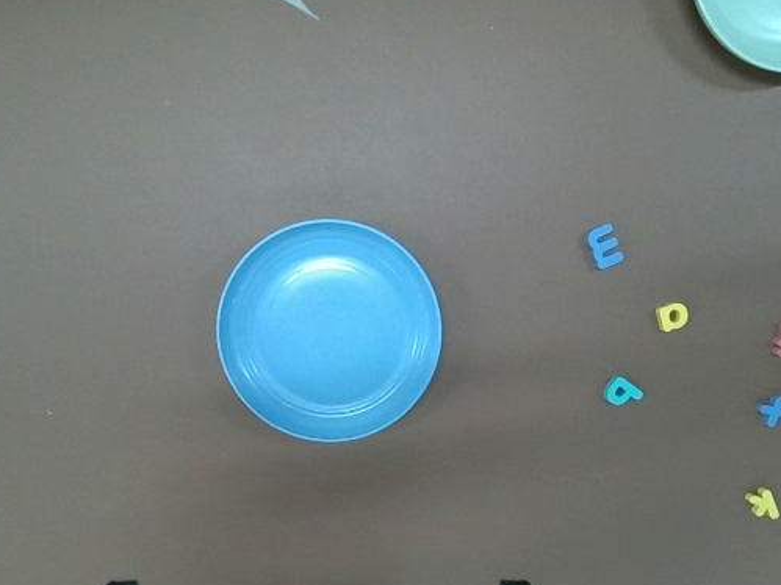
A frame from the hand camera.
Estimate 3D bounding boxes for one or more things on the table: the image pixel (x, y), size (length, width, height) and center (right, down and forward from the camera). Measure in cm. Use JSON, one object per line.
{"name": "blue plate", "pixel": [329, 329], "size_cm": [19.3, 19.2, 1.9], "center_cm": [-5.4, 3.5, 54.7]}

